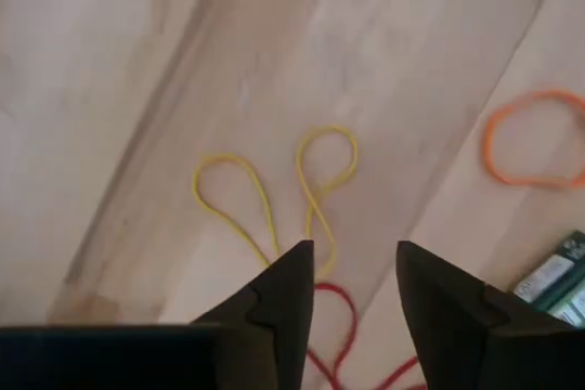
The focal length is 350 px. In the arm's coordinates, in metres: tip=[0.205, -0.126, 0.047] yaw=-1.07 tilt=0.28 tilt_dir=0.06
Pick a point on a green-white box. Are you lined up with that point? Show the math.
Green-white box: at (583, 284)
Going straight down, the gripper lands at: (331, 225)
Gap right in the picture ≈ 0.117 m
Gap up in the picture ≈ -0.028 m
Picture right, in the arm's axes = (cos(yaw), sin(yaw)) = (cos(-1.07), sin(-1.07)) = (0.480, -0.877)
Picture up, in the arm's axes = (-sin(yaw), cos(yaw)) = (0.877, 0.480)
Move = gap right * picture right + gap up * picture up = 0.117 * (0.480, -0.877) + (-0.028) * (0.877, 0.480) = (0.032, -0.116) m
Target = tip + move = (0.205, -0.126) + (0.032, -0.116) = (0.237, -0.242) m
Distance to move = sqrt(0.032^2 + (-0.116)^2) = 0.120 m
Lined up (within 0.02 m)? 0.120 >= 0.02, so no
